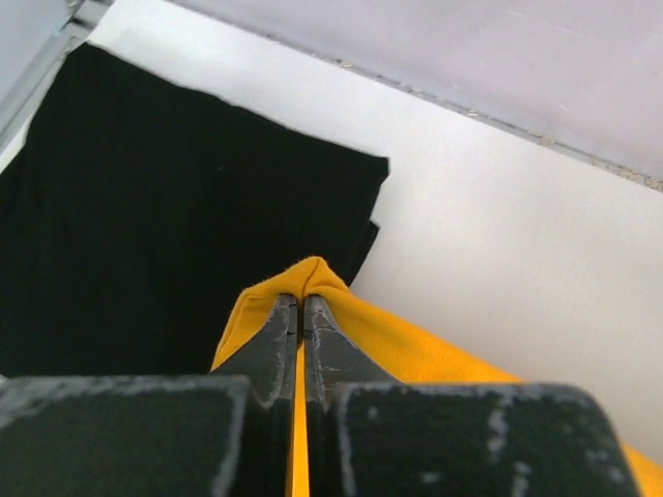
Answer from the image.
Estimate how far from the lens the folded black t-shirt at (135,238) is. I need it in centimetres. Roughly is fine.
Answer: 30
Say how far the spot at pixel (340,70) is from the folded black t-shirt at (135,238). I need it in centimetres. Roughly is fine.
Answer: 21
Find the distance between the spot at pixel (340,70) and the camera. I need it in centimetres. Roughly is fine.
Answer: 36
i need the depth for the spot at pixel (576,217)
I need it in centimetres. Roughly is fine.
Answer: 33
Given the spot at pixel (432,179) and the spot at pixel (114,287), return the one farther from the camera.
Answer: spot at pixel (432,179)
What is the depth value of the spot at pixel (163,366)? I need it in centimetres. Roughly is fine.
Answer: 28
